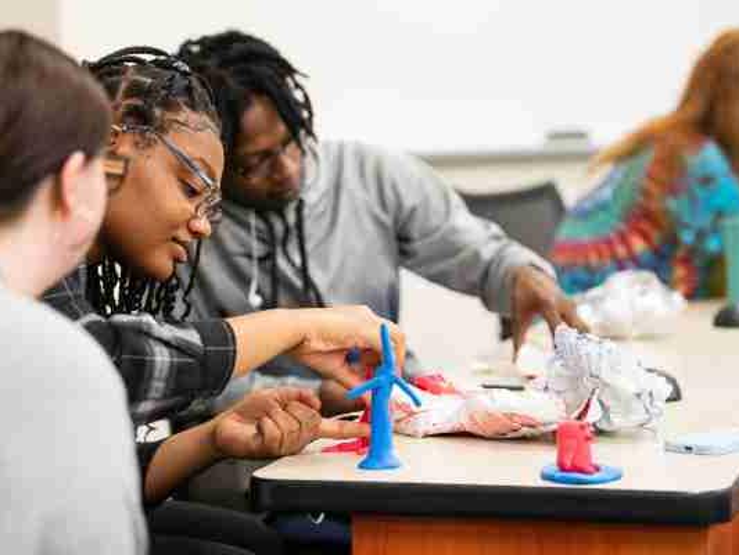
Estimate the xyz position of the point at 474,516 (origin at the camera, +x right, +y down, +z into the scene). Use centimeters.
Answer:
(10, 22, 121)

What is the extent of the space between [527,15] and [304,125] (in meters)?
1.93

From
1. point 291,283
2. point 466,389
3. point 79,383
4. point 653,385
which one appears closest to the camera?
point 79,383

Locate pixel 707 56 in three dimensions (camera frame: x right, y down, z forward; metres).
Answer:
(0.74, -0.49, 2.95)

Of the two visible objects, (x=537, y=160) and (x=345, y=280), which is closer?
(x=345, y=280)

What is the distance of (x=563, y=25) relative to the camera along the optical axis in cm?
388

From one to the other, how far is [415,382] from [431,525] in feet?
1.31

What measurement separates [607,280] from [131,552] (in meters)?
1.87

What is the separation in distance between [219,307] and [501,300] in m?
0.47

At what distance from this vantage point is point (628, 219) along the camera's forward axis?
2.89 metres

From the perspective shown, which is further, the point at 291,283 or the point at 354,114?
the point at 354,114

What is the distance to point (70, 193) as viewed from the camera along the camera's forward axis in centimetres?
88

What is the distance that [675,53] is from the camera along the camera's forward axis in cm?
383

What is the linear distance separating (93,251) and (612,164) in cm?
177

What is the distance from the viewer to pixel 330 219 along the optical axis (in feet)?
7.68

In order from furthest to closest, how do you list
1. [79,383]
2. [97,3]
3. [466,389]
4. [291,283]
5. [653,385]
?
[97,3], [291,283], [466,389], [653,385], [79,383]

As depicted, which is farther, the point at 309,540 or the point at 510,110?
the point at 510,110

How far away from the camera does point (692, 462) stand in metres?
1.30

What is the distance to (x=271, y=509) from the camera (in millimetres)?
1245

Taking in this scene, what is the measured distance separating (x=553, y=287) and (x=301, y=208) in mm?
446

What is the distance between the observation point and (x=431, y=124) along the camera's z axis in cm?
402

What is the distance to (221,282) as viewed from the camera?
2.23m

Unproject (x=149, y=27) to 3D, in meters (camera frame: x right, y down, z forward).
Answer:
(-0.63, -0.71, 3.83)
